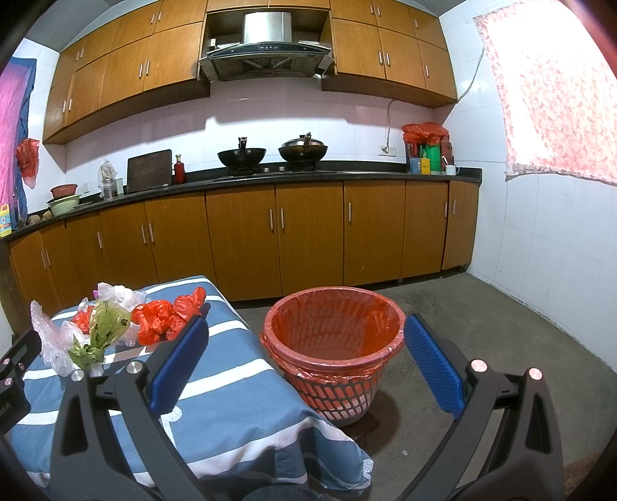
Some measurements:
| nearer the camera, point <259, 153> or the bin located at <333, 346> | The bin located at <333, 346> |
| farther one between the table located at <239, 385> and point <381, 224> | Point <381, 224> |
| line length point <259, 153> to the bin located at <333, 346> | 3.9 feet |
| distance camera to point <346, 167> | 5.9 feet |
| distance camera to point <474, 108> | 4.2 feet |
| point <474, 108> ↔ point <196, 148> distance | 7.3 feet |
